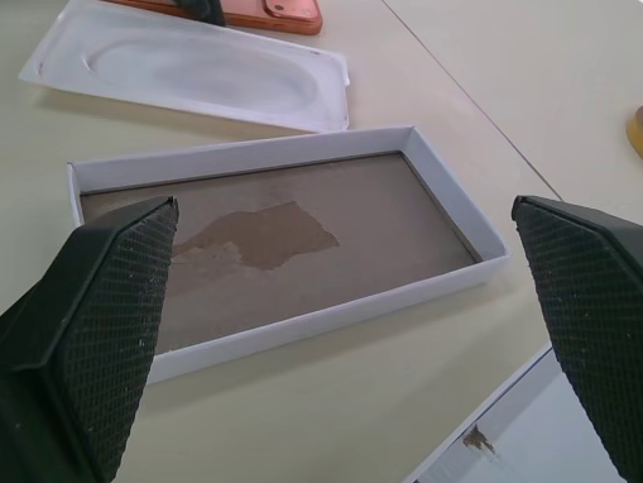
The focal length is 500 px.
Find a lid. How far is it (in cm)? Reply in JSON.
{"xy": [105, 49], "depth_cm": 28.9}
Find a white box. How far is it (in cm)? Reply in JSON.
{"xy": [226, 159], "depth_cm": 24.1}
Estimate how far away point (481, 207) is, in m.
0.28
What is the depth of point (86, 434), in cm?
6.2
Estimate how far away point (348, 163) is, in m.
0.28
